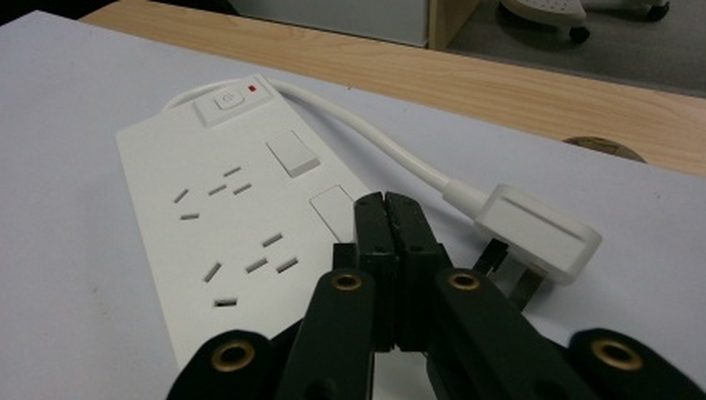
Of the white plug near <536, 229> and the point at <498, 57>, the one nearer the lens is the white plug near <536, 229>.
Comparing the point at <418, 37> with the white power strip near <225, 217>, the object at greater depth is the point at <418, 37>.
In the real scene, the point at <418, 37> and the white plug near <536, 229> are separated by 54 inches, point to point.
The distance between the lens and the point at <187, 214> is 6 inches.
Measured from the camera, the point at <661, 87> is 46 inches away.
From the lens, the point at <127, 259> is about 7 inches away.
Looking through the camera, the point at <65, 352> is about 6 inches away.
